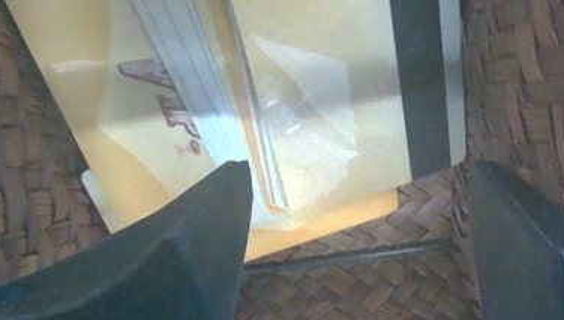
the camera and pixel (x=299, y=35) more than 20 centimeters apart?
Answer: No
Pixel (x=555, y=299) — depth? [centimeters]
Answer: 8.1
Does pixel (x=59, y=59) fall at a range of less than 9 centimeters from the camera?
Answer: No
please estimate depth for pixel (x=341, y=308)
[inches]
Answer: 8.6
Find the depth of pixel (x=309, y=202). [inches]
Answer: 7.4
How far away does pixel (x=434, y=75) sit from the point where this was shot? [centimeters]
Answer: 16.5
